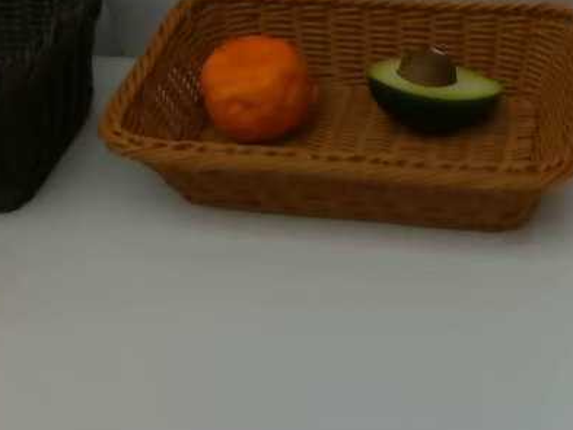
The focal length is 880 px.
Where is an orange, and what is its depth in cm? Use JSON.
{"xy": [257, 82], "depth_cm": 56.3}
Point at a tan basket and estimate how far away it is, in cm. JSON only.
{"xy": [350, 165], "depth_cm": 49.7}
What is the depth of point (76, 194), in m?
0.598
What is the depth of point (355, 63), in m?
0.646
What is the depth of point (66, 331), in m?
0.510
